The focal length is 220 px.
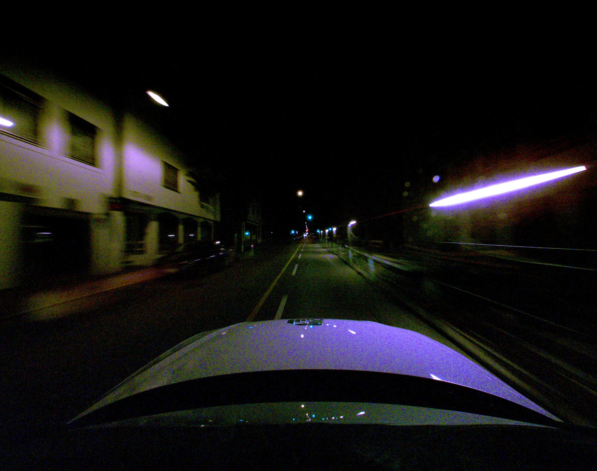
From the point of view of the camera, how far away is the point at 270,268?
10450mm

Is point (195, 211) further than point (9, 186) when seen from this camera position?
Yes

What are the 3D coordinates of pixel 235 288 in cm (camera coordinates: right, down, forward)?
(-201, 159, 663)

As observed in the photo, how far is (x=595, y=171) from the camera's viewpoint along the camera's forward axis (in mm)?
9300

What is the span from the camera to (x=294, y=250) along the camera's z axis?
22615 millimetres

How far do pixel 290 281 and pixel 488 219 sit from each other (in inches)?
707

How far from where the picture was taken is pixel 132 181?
32.8 ft

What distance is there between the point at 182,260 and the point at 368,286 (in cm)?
669

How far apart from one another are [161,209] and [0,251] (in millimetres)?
7093

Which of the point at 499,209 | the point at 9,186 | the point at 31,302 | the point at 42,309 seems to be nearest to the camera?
the point at 42,309

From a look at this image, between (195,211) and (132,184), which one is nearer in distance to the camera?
(132,184)

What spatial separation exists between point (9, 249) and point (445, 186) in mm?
28886

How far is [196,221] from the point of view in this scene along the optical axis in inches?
654

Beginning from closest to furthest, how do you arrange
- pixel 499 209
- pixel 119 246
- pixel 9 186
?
pixel 9 186, pixel 119 246, pixel 499 209

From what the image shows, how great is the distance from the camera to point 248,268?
35.2 ft

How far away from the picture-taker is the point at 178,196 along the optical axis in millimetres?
13506

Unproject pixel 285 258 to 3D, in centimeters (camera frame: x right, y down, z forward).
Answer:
(-119, 160, 1510)

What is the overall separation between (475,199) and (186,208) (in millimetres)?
19974

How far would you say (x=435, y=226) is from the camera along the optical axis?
2114 cm

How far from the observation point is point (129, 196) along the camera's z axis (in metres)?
9.81

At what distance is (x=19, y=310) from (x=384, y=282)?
8.86m

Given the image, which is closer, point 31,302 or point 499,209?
point 31,302

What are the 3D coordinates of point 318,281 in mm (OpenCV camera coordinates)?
(532, 1544, 7307)
